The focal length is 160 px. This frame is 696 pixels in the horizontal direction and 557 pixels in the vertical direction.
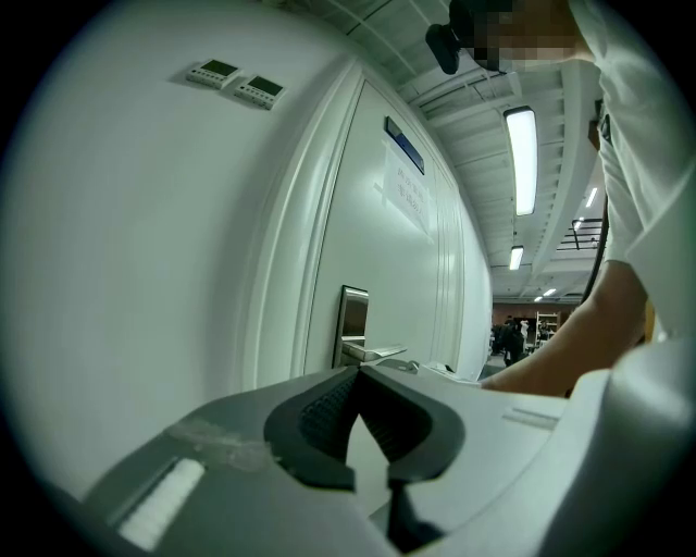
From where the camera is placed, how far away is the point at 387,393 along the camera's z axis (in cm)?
7.0

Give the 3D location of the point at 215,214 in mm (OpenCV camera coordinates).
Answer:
(-179, -88, 175)

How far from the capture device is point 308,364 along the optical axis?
26.9 cm

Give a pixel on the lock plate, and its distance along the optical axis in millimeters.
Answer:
(351, 317), 325 millimeters

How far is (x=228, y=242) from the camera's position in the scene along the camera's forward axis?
0.617 ft

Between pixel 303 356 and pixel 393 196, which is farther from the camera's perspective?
pixel 393 196

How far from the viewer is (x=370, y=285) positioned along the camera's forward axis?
14.80 inches

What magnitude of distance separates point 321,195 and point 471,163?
5.460 feet

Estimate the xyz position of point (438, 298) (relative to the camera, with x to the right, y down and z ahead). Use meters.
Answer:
(0.381, 0.079, 0.658)

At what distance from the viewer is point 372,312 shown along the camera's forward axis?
380 millimetres

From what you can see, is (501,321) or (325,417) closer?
(325,417)

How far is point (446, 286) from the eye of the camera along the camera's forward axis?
724 millimetres

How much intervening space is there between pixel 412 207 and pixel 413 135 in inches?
18.32

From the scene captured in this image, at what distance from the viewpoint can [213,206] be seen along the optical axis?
17.2 cm

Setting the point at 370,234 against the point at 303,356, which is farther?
the point at 370,234

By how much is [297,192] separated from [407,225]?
1.229ft

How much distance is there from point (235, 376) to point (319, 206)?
11.98 inches

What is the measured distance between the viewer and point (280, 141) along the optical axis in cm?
22.7
